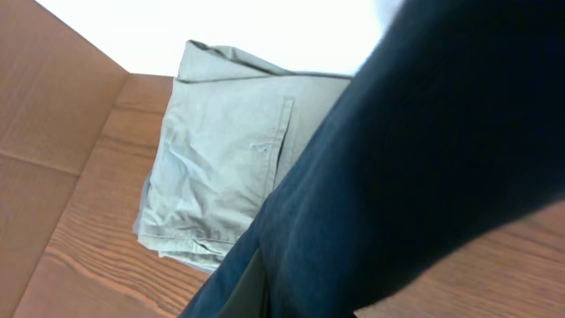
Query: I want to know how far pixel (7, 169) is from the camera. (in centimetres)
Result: 41.1 cm.
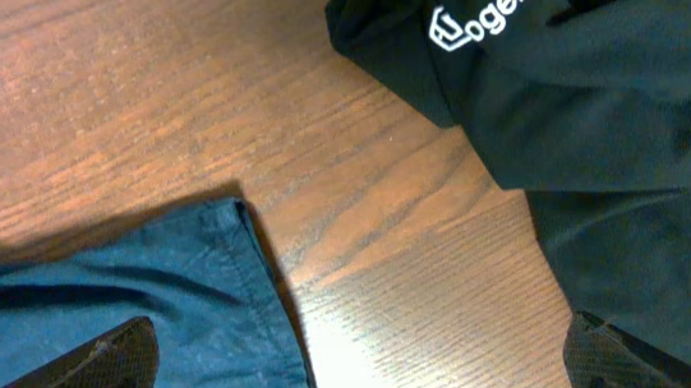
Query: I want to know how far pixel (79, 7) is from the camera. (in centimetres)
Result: 22.8 cm.
